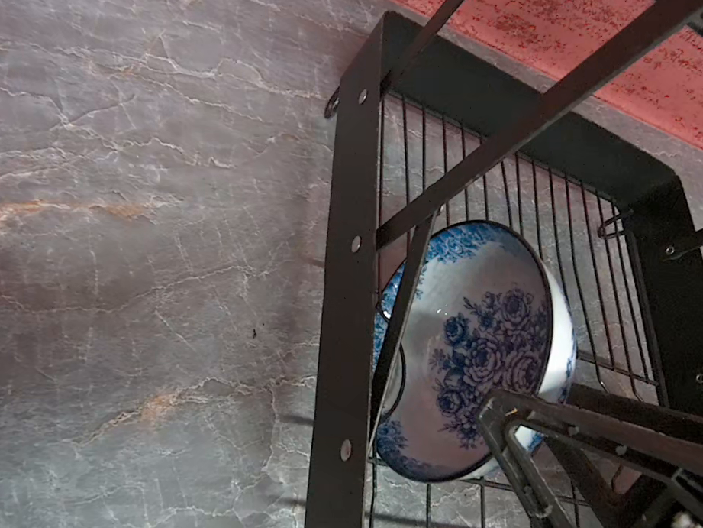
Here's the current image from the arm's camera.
In this picture, how far from the camera is the blue-white bowl at (472, 341) in meters?
The depth is 0.269 metres.

Please determine how far apart the blue-white bowl at (472, 341) and the point at (345, 317) are. Measure in meters.
Around 0.068 metres.

I'd like the distance from the camera to the point at (140, 3). Measure in meters.
0.325 metres from the camera.

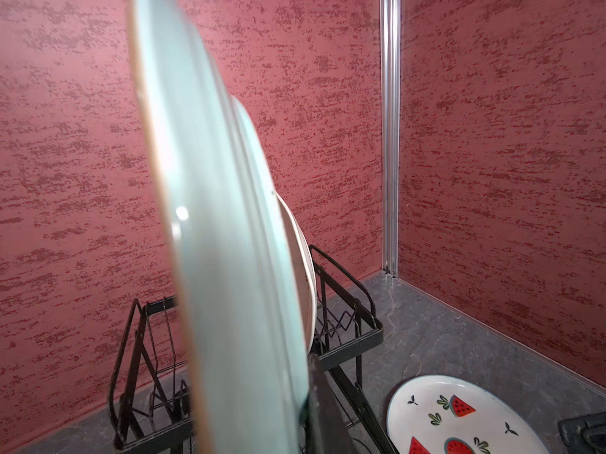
In this picture, how far from the camera is the point at (116, 254) in meters?
The depth is 0.458 metres.

Please determine how far apart the point at (147, 20) and the point at (116, 254) are. Measure in meters.
Around 0.518 metres.

I'd like the distance from the camera to the point at (94, 92). Measure in meters.
0.385 metres from the camera.

